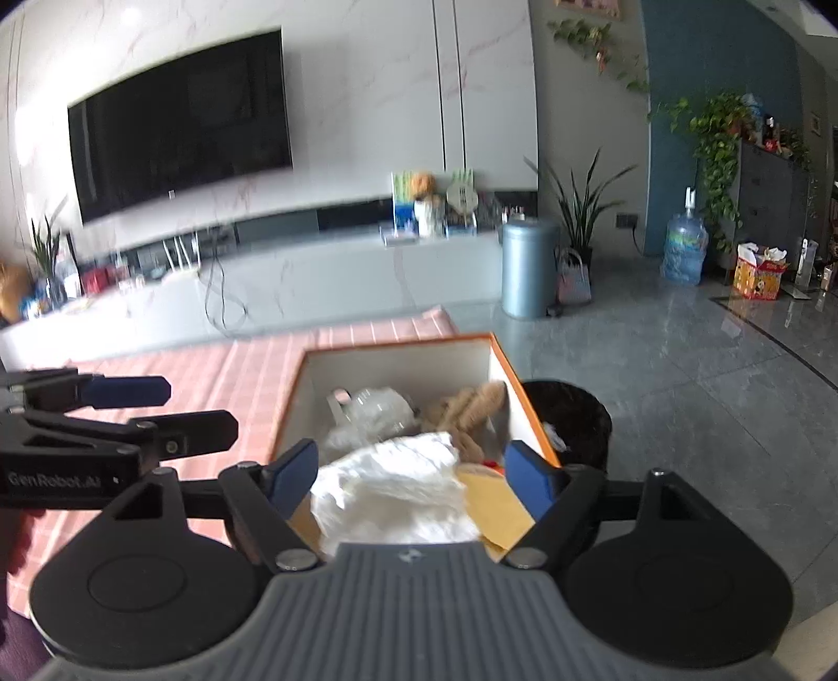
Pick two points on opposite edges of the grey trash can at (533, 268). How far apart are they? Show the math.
Physical size ≈ 22.2 cm
Edge pixels: (502, 268), (556, 268)
Size in pixels = 556 - 502 = 54 px
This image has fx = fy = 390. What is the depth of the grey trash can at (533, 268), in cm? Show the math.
Distance from the camera = focal length · physical size / size in pixels = 390 · 22.2 / 54 = 160.3 cm
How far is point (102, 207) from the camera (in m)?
1.36
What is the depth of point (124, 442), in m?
0.11
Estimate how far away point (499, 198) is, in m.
1.77
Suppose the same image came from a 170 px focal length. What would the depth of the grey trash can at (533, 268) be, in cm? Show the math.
Distance from the camera = focal length · physical size / size in pixels = 170 · 22.2 / 54 = 69.9 cm
